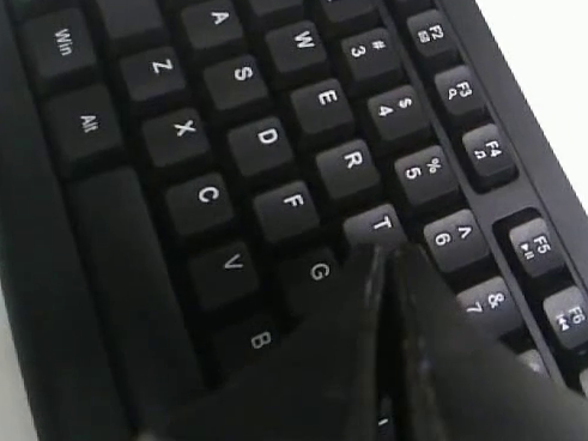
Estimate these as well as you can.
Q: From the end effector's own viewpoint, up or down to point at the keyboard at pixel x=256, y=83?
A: Up
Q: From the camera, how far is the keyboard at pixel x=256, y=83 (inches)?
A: 6.3in
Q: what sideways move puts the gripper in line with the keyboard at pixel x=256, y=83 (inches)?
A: Left by 1.3in
